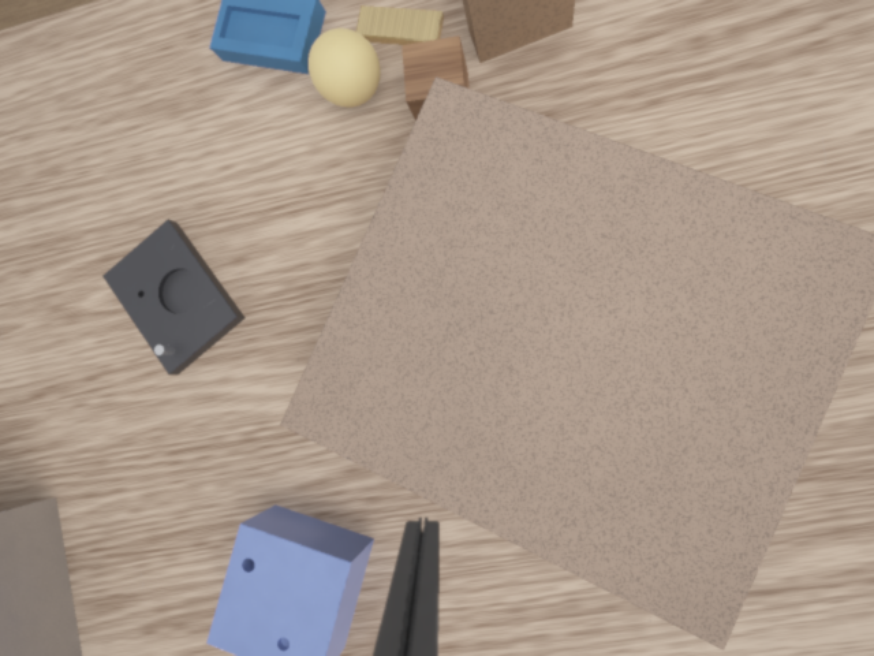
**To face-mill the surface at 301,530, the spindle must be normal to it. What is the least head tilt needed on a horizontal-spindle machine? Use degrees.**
Approximately 0 degrees

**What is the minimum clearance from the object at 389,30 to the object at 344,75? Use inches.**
Approximately 0.5 inches

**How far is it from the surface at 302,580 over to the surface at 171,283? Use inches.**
Approximately 8.1 inches

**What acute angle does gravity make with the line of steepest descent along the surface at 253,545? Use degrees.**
Approximately 90 degrees

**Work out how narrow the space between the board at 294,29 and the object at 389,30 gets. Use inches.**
Approximately 1.0 inches

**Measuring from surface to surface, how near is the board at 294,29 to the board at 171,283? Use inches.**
Approximately 4.5 inches

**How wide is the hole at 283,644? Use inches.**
Approximately 0.3 inches

